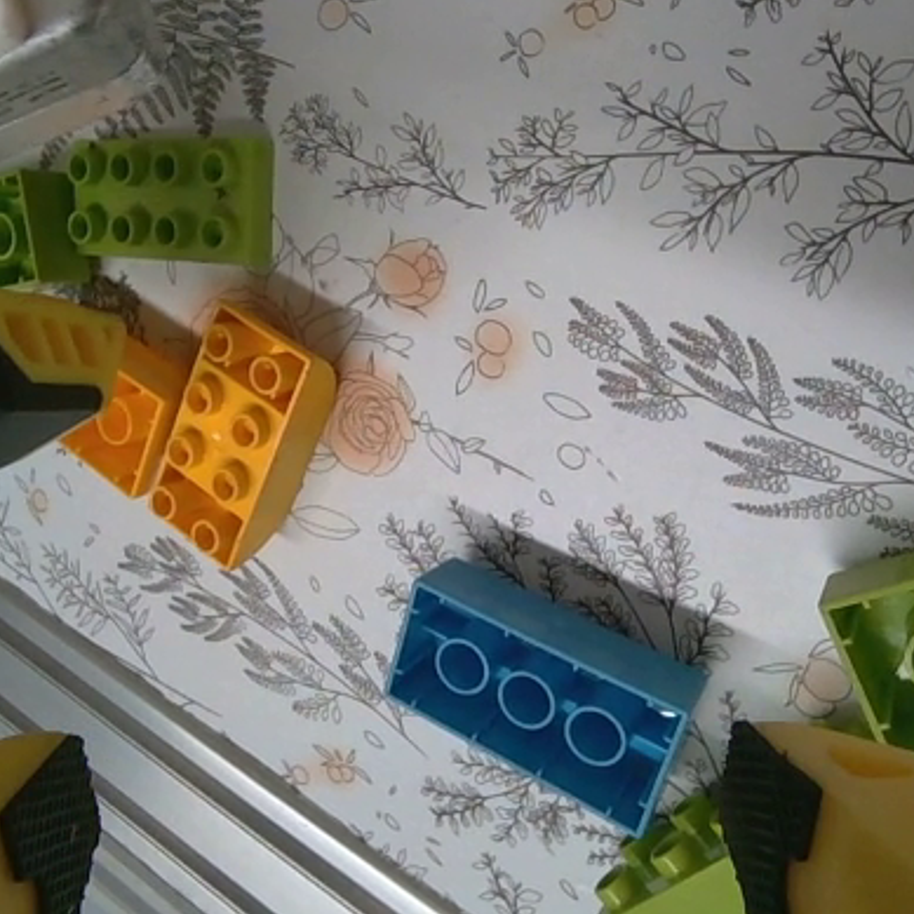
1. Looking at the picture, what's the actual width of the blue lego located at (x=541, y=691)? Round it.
Approx. 4 cm.
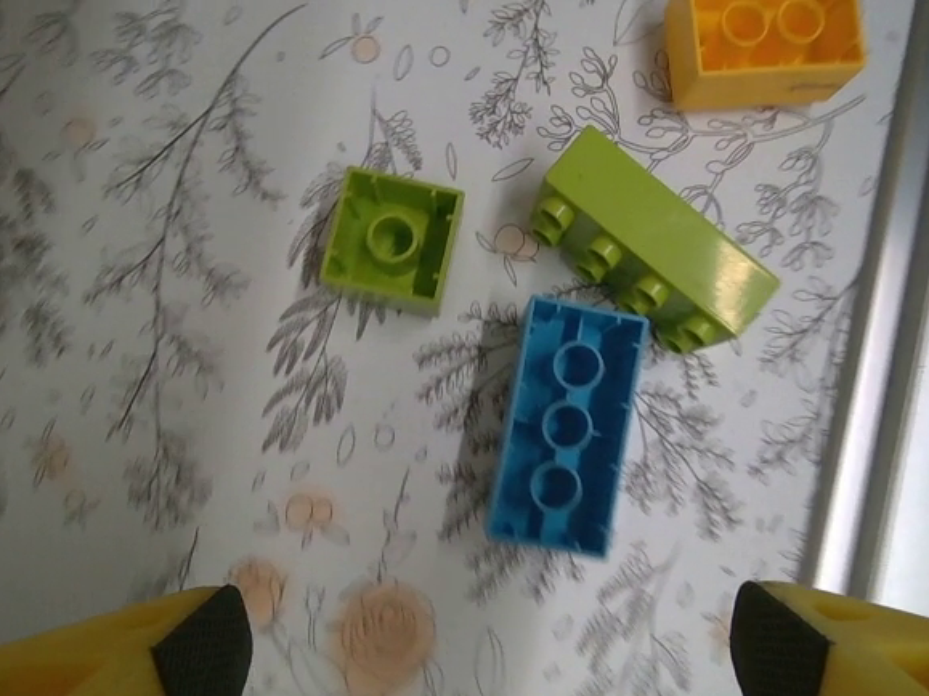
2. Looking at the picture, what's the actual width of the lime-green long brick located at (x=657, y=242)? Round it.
Approx. 3 cm.
